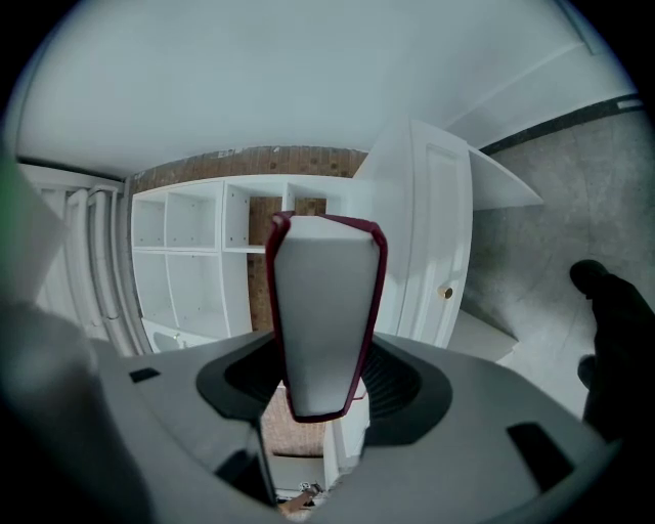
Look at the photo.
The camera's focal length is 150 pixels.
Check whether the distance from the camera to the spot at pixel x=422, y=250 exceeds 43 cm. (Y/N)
N
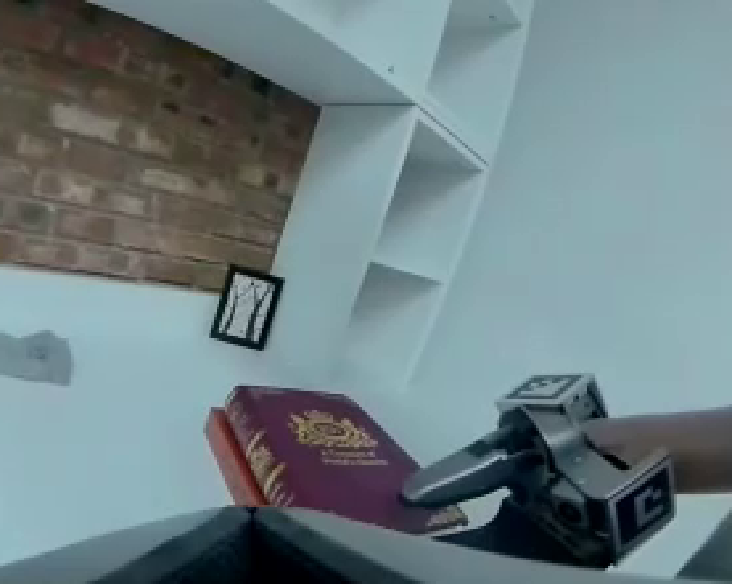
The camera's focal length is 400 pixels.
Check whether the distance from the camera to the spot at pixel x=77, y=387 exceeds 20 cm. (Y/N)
Y
